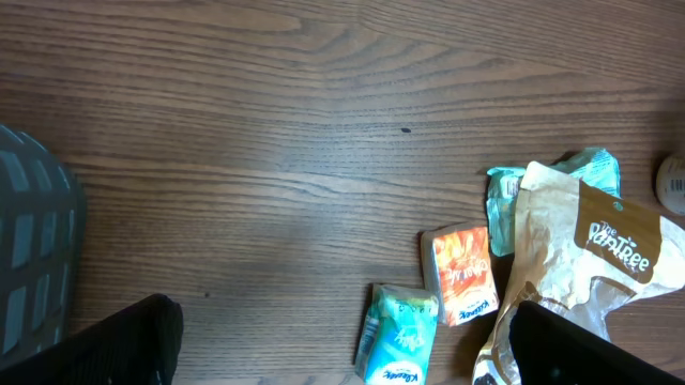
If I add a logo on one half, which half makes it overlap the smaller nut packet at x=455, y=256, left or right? right
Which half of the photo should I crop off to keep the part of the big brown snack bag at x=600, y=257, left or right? left
